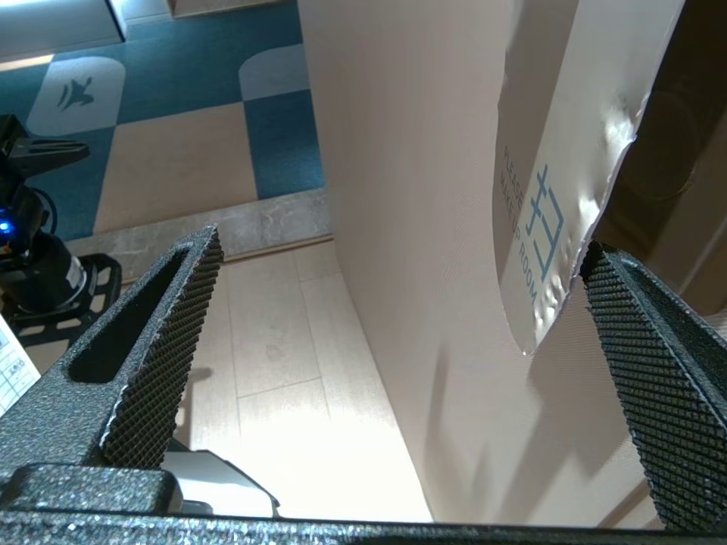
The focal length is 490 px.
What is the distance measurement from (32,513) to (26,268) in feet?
2.049

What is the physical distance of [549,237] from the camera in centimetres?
13.2

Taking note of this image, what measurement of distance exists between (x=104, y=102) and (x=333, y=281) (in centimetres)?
169.2

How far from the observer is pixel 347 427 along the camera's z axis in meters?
1.064

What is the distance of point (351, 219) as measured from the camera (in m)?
0.952

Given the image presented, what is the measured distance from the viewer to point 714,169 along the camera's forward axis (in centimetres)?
13.9

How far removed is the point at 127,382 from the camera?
77 millimetres

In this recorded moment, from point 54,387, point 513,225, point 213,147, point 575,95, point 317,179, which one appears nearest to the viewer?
point 54,387

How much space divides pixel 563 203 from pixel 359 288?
972mm

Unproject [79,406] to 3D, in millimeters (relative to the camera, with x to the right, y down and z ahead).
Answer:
(-42, 20, 72)

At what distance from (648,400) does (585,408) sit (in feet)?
0.696

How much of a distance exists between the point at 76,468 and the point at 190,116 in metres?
2.283

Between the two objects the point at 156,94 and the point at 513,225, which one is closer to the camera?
the point at 513,225

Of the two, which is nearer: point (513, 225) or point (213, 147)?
point (513, 225)

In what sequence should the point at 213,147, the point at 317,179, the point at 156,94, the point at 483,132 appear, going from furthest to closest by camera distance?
the point at 156,94 > the point at 213,147 > the point at 317,179 > the point at 483,132

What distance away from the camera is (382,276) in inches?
31.47

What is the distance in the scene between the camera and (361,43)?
537mm

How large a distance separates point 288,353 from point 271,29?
2.210 meters

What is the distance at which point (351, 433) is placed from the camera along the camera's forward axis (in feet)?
3.450

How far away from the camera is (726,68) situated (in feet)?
0.420

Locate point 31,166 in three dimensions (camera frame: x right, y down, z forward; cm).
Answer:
(-34.4, -11.0, 50.2)

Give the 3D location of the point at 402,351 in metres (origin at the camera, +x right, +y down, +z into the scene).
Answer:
(0.063, 0.128, 0.798)

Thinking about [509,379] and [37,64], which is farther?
[37,64]
